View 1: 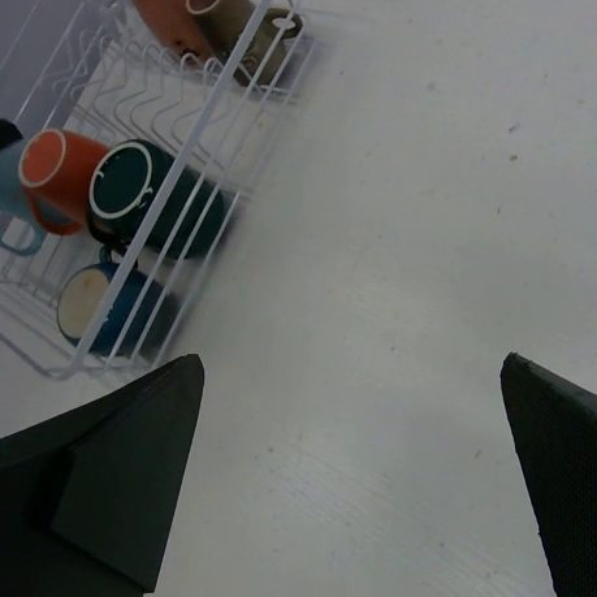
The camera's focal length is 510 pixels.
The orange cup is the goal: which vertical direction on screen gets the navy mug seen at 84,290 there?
Up
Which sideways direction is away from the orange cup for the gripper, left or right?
Right
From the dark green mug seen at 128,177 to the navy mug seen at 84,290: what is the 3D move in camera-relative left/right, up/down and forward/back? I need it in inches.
Left by 1.8 in, down by 3.7 in and forward by 0.7 in
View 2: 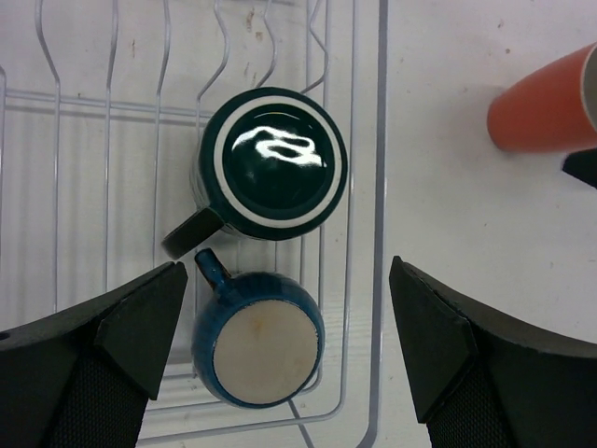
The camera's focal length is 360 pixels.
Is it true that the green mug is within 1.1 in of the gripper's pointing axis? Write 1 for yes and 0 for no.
1
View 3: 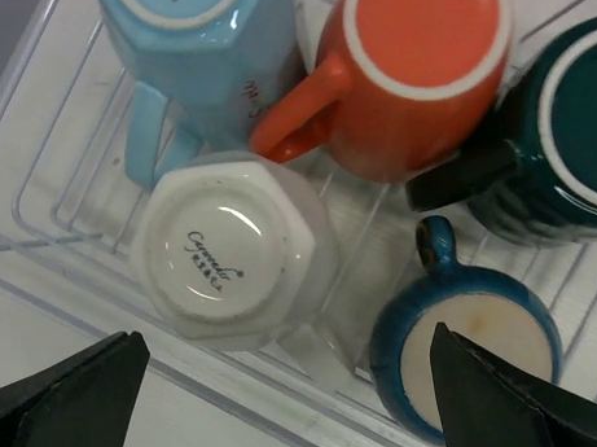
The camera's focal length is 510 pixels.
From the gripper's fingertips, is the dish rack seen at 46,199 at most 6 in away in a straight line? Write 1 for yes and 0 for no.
0
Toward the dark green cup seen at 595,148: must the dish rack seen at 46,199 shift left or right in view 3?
Right
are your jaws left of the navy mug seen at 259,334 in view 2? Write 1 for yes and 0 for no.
0
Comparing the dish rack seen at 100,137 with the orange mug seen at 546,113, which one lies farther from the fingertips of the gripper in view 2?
The orange mug
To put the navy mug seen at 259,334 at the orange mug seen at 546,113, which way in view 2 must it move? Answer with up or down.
Up
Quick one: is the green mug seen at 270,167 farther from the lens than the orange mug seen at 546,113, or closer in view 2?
Closer
